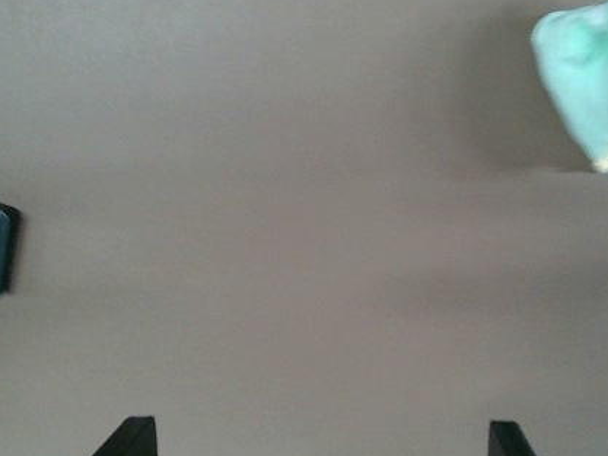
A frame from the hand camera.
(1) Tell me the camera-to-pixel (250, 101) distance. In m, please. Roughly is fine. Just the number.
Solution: 0.48
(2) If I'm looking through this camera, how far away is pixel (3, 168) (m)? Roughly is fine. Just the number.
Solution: 0.52
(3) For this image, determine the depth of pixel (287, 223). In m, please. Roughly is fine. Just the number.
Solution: 0.50
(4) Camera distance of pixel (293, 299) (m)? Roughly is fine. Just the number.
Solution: 0.52
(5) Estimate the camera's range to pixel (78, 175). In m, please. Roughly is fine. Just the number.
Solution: 0.51
